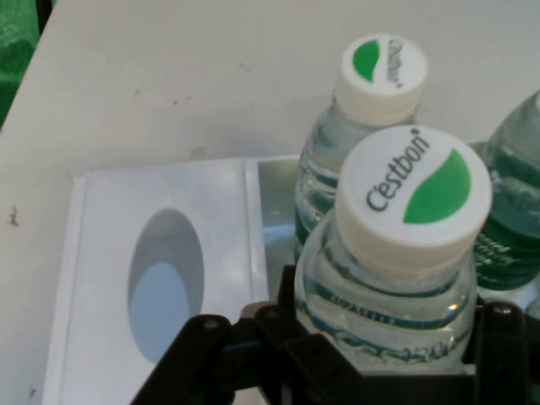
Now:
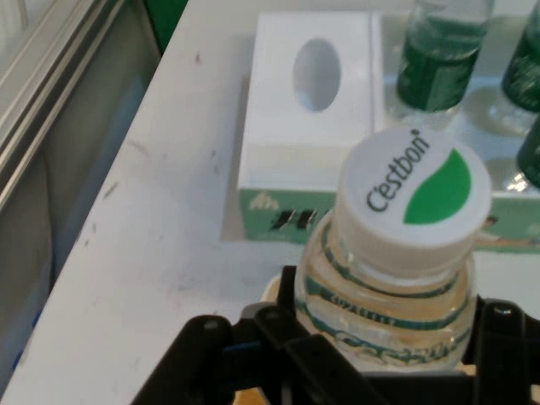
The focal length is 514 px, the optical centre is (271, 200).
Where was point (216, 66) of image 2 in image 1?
[41, 228]
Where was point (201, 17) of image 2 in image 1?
[22, 148]
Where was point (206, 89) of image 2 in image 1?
[26, 269]
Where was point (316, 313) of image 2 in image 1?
moved
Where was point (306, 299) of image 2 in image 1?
moved
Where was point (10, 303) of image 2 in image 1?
out of view
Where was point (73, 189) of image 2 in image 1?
out of view
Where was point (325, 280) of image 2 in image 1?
moved
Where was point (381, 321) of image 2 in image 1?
moved
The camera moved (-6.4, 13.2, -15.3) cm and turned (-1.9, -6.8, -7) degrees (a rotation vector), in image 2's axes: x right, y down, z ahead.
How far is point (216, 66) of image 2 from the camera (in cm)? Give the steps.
Match in image 1: (41, 228)
Lens distortion: small
Without the rotation = (41, 228) rotated by (1.9, 6.8, 7) degrees = (110, 187)
Disparity in y = 187 - 66 = 121 px
Pixels from centre = 187 - 200 = -13 px
Depth = (focal length * move down - pixels from centre * move ahead) / disparity = (514 * 13.2 - (-13) * (-15.3)) / 121 = (6784.8 - 198.9) / 121 = 6585.9 / 121 = 54.4 cm
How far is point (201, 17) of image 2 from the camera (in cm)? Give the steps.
Match in image 1: (22, 148)
Lens distortion: small
Without the rotation = (22, 148) rotated by (1.9, 6.8, 7) degrees = (101, 108)
Disparity in x = 101 - 201 = -100 px
Pixels from centre = 101 - 271 = -170 px
Depth = (focal length * move right - pixels from centre * move ahead) / disparity = (514 * (-6.4) - (-170) * (-15.3)) / (-100) = (-3289.6 - 2601) / (-100) = -5890.6 / (-100) = 58.9 cm
